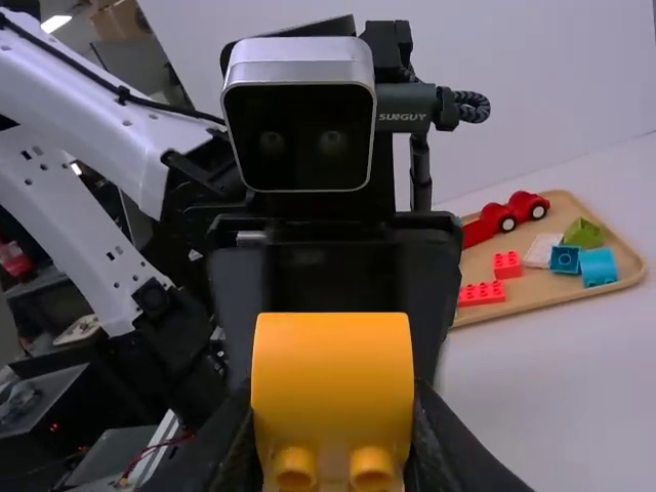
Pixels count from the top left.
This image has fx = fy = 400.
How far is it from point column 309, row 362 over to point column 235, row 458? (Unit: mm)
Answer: Approximately 22 mm.
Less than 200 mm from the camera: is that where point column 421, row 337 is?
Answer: Yes.
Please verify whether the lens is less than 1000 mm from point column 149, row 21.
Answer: Yes.
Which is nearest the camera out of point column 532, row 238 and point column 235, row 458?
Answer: Point column 235, row 458.
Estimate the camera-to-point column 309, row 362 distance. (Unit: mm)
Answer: Approximately 81 mm.
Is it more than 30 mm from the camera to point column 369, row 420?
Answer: Yes.
